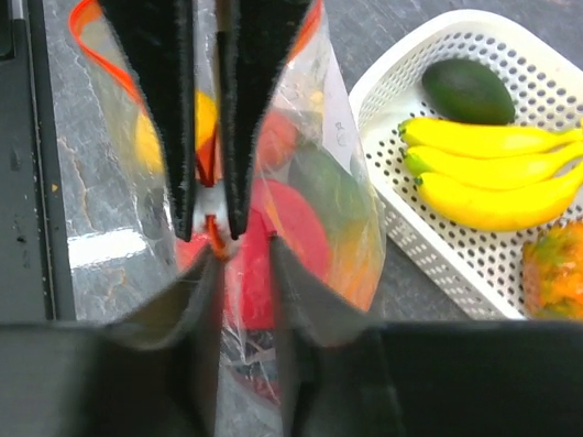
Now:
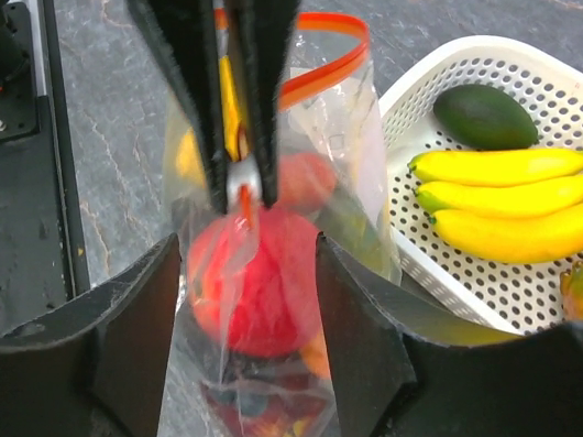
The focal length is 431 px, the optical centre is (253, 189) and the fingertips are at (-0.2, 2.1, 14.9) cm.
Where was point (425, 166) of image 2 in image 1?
[413, 131]
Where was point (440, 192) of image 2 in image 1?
[426, 156]
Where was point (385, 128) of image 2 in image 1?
[379, 90]
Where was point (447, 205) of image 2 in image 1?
[432, 168]
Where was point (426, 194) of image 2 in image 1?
[414, 156]
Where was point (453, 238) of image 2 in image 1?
[433, 202]
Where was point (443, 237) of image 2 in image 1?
[425, 200]
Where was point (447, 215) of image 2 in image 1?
[431, 178]
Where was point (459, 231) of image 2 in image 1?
[439, 196]
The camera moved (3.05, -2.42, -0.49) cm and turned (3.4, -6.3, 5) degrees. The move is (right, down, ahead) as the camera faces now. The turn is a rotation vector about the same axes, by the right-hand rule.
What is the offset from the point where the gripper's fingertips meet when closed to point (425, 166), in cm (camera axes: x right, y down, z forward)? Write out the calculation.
Same point in image 1: (413, 131)
Lens distortion: small
Without the rotation = (413, 131) rotated by (-3.4, 6.3, -5) degrees = (463, 138)
Disparity in x = 463 − 425 = 38 px
Pixels from centre = 463 − 253 = 210 px
Depth = (focal length × move right − pixels from centre × move ahead) ÷ disparity = (431 × 3.05 − 210 × (-0.49)) ÷ 38 = (1314.55 − (-102.9)) ÷ 38 = 1417.45 ÷ 38 = 37.3 cm
Right of the camera = (x − centre x) × depth ÷ focal length = (425 − 253) × 37.3 ÷ 431 = 14.9 cm
Down from the camera = (y − centre y) × depth ÷ focal length = (166 − 189) × 37.3 ÷ 431 = -2.0 cm
From the fingertips = (right, down, depth) − fingertips = (14.9, -2.0, 37.3) − (-0.2, 2.1, 14.9) = (15.1, -4.1, 22.4) cm
Would the fingertips close on that exact spot? no
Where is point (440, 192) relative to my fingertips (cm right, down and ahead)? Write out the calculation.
Same point in image 1: (426, 156)
Lens distortion: small
Without the rotation = (426, 156) rotated by (-3.4, 6.3, -5) degrees = (480, 163)
Disparity in x = 480 − 440 = 40 px
Pixels from centre = 480 − 253 = 227 px
Depth = (focal length × move right − pixels from centre × move ahead) ÷ disparity = (431 × 3.05 − 227 × (-0.49)) ÷ 40 = (1314.55 − (-111.23)) ÷ 40 = 1425.78 ÷ 40 = 35.6 cm
Right of the camera = (x − centre x) × depth ÷ focal length = (440 − 253) × 35.6 ÷ 431 = 15.4 cm
Down from the camera = (y − centre y) × depth ÷ focal length = (192 − 189) × 35.6 ÷ 431 = 0.2 cm
From the fingertips = (right, down, depth) − fingertips = (15.4, 0.2, 35.6) − (-0.2, 2.1, 14.9) = (15.6, -1.9, 20.7) cm
Would the fingertips close on that exact spot? no
